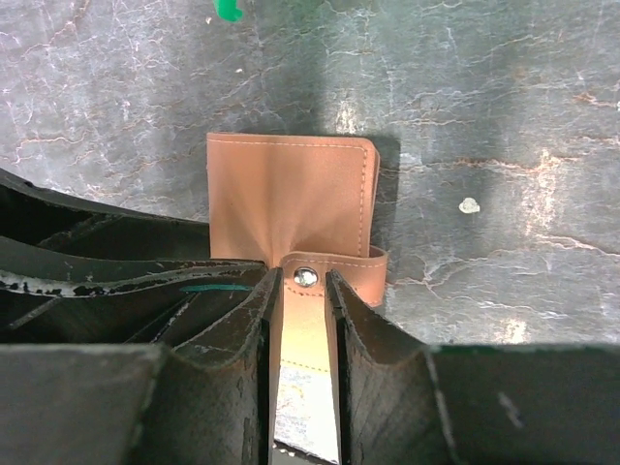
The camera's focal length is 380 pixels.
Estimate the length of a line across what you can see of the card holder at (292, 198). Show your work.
Physical size ≈ 10.1 cm
Edges: (293, 136), (304, 367)
Apparent size = √((304 − 293)² + (367 − 136)²) = 231 px
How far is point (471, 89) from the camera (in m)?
0.134
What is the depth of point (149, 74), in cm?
18.7
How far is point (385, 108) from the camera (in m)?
0.147
